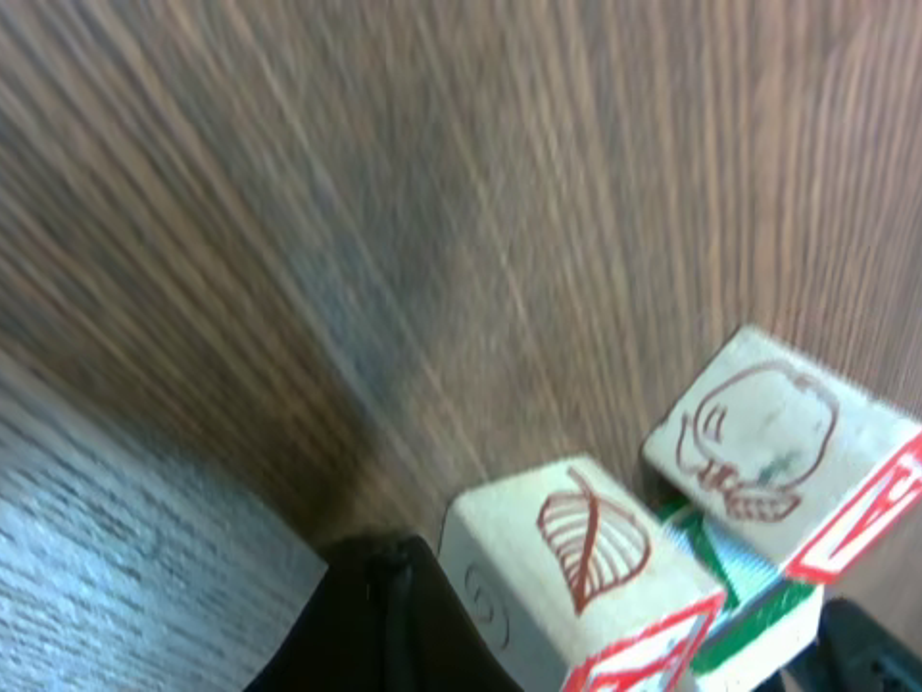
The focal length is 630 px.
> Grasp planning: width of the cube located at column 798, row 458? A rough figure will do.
4 centimetres.
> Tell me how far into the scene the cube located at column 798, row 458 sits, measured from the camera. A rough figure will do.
10 centimetres.
